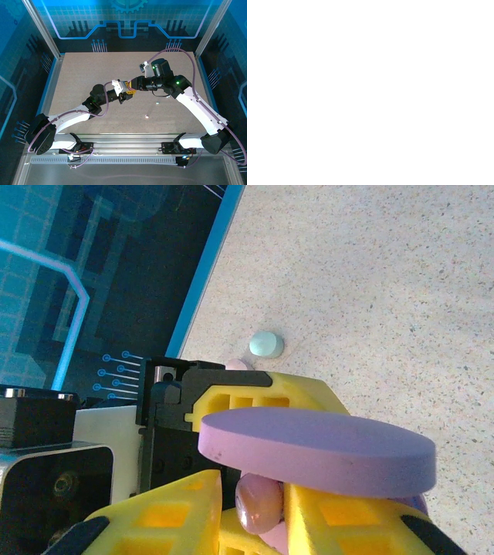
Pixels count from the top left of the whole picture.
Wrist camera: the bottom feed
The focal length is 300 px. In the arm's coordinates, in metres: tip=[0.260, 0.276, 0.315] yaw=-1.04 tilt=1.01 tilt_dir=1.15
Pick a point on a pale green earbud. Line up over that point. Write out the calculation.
Pale green earbud: pixel (266, 344)
Going straight down, the gripper lands at: (252, 485)
Gap right in the image ≈ -0.219 m, ignoring height (the point only appears right of the landing spot because of the viewpoint)
Gap up in the image ≈ 0.194 m
Image right, in the arm's axes = (cos(yaw), sin(yaw)) = (cos(-1.04), sin(-1.04)) = (0.506, -0.862)
Image up, in the arm's axes = (-sin(yaw), cos(yaw)) = (0.862, 0.506)
Move = gap right × image right + gap up × image up = -0.219 × (0.506, -0.862) + 0.194 × (0.862, 0.506) = (0.056, 0.287) m
Goal = tip + move = (0.260, 0.276) + (0.056, 0.287) = (0.316, 0.563) m
Distance to move = √(0.056² + 0.287²) = 0.292 m
Lined up before moving (within 0.02 m)? 0.292 ≥ 0.02, so no
